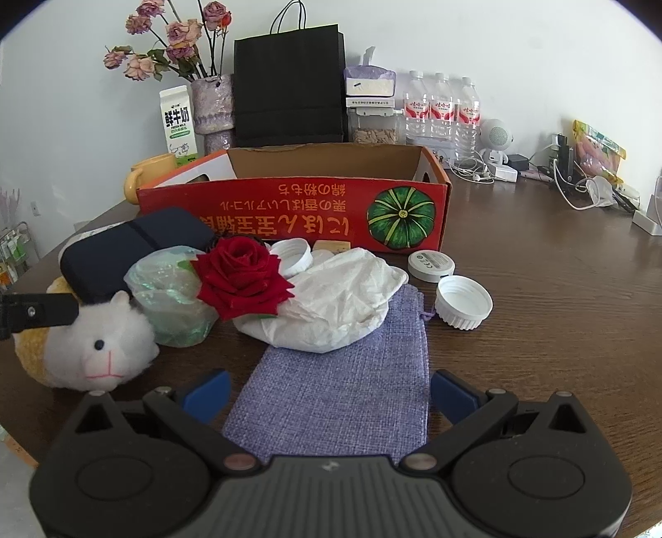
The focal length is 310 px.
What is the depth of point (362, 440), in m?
0.132
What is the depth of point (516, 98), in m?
0.550
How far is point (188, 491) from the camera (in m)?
0.043
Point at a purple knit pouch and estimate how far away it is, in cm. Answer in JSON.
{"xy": [357, 398], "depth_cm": 15.4}
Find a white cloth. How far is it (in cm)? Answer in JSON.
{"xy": [339, 303], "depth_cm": 19.4}
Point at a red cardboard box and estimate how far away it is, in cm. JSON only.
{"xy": [380, 197], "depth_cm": 24.6}
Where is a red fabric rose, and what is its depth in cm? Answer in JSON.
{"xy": [240, 277], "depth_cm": 16.3}
